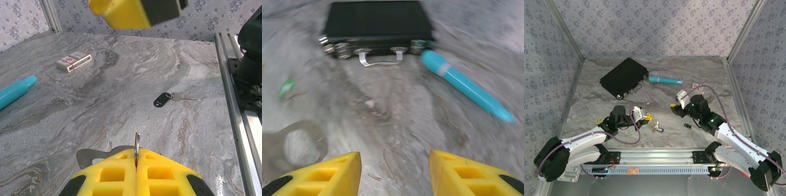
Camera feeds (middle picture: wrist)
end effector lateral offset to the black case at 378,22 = Left 3.9 cm
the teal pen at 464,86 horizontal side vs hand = Right
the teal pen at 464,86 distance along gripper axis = 25.8 cm
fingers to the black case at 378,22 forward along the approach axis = 40.6 cm
